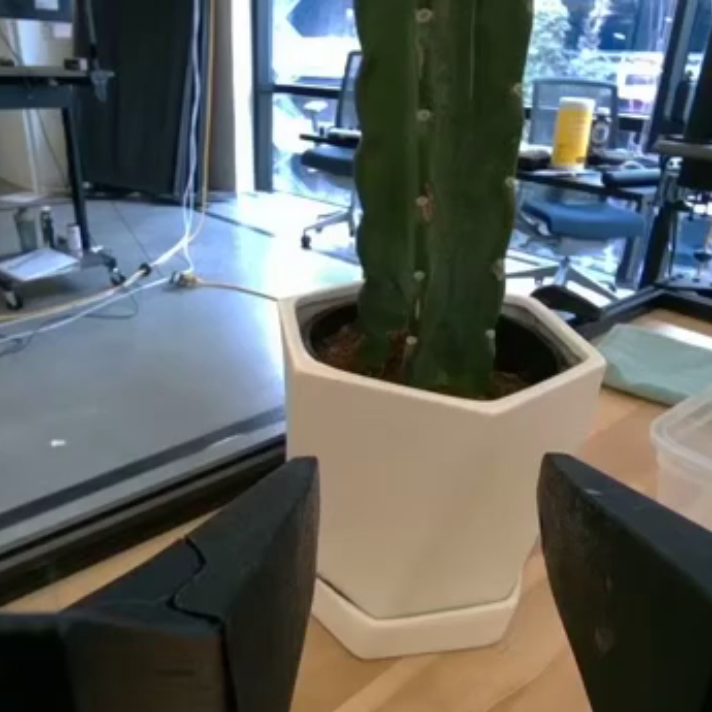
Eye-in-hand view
Query: Is the separation between the cactus seen at (440, 186) and the tool tip below 0.4 meters?
Result: yes
